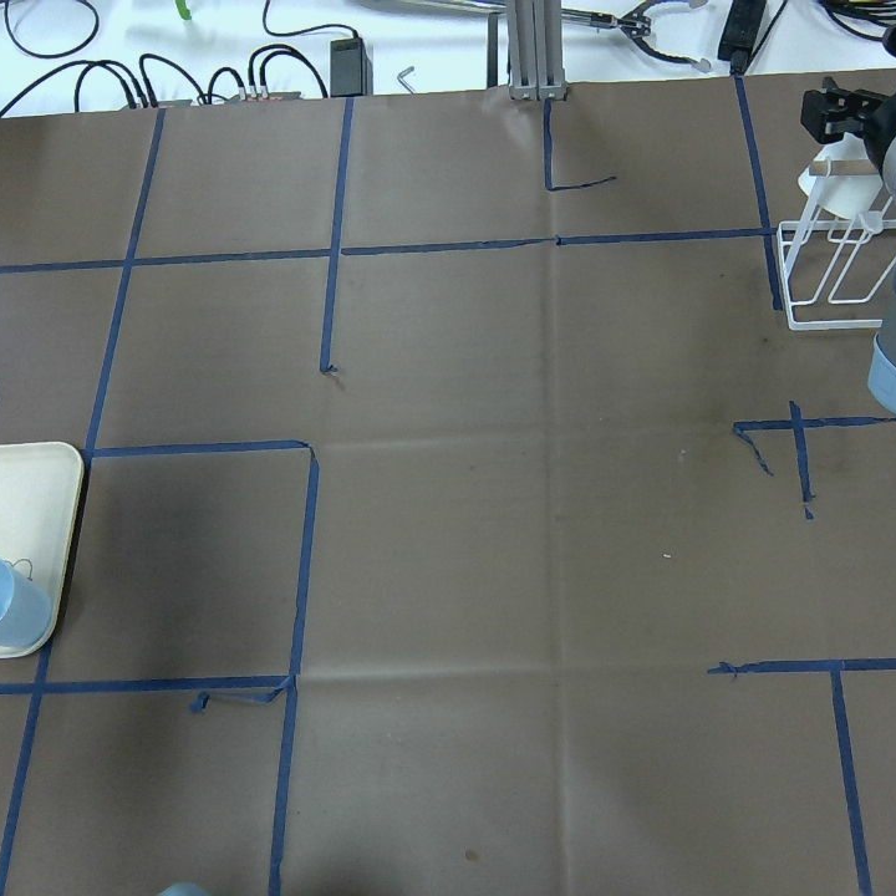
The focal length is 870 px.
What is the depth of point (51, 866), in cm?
74.3
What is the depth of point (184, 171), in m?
1.056
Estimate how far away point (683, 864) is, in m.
0.714
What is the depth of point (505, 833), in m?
0.736
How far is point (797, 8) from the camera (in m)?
1.218
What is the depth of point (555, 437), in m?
0.886
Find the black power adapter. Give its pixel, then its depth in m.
(350, 66), 1.206 m
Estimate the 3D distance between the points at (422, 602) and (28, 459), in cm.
44.9
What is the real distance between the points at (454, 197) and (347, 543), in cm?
43.0
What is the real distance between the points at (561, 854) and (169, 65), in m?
1.155
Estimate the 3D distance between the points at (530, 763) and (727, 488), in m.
0.319
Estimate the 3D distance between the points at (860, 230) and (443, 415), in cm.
43.8
